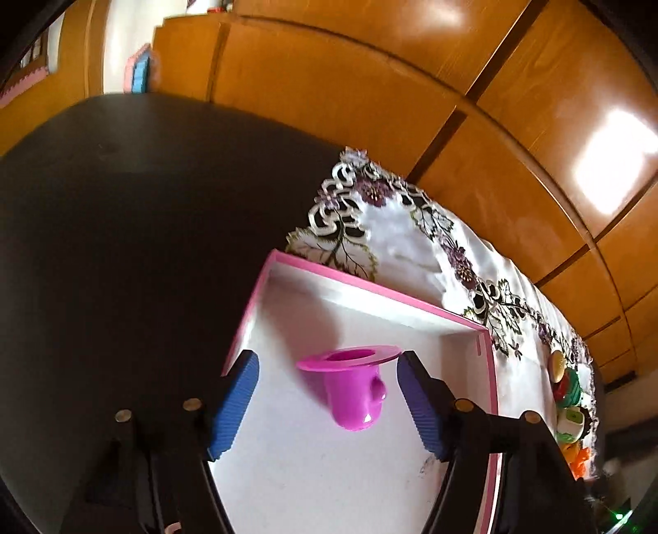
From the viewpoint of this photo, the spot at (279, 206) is 0.219 m away.
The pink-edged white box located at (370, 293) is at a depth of 0.170 m.
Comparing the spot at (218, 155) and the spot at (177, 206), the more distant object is the spot at (218, 155).
